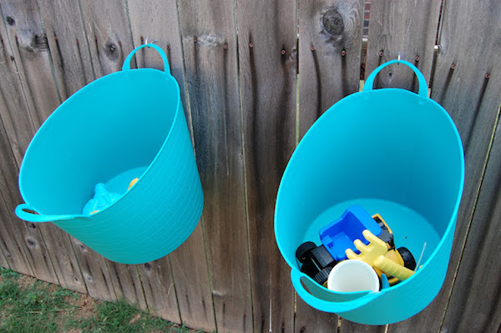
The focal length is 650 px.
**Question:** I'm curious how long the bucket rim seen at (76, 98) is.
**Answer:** 0.39 m

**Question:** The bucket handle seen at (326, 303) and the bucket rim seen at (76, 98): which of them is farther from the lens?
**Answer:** the bucket rim

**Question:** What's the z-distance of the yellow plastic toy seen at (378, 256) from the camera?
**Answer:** 1.22 m

